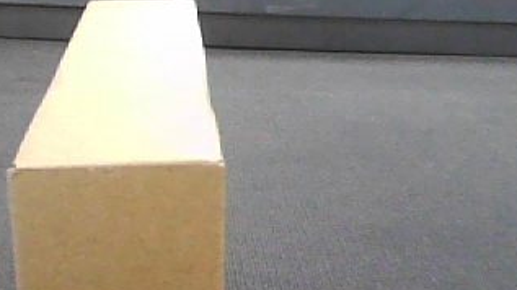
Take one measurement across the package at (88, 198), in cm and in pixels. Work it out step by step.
True size ≈ 5.6 cm
Opposite edges: (8, 205), (225, 187)
Size in pixels = √((225 − 8)² + (205 − 187)²) = 218 px
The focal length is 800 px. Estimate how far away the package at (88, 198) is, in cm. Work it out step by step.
Distance = focal length × true size / size in pixels = 800 × 5.6 / 218 = 20.6 cm
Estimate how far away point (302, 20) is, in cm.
90.6
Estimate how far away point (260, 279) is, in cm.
44.3
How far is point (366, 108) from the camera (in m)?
0.73
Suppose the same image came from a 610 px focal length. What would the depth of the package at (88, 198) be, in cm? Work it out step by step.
Distance = focal length × true size / size in pixels = 610 × 5.6 / 218 = 15.7 cm
